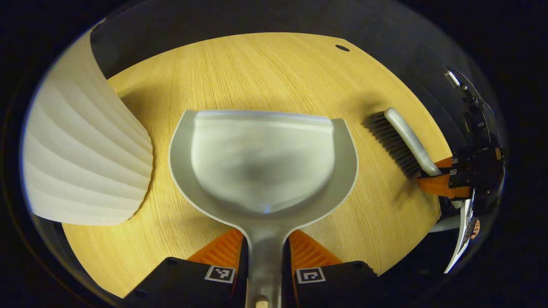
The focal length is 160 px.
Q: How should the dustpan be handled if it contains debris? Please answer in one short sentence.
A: It should be held firmly by the handle and kept level so that nothing spills.
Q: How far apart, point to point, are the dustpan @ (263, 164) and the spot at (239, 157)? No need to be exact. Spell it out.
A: Three centimetres
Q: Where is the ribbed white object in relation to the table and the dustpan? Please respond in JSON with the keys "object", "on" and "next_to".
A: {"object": "ribbed white object", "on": "table", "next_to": "dustpan"}
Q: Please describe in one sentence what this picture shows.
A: A wide-angle view from a gripper shows its orange-tipped fingers holding a grey dustpan above a light wooden table, with a ribbed white object on the left and a second gripper holding a brush on the right.
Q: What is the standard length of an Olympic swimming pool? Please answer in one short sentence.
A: An Olympic swimming pool is 50 metres long.
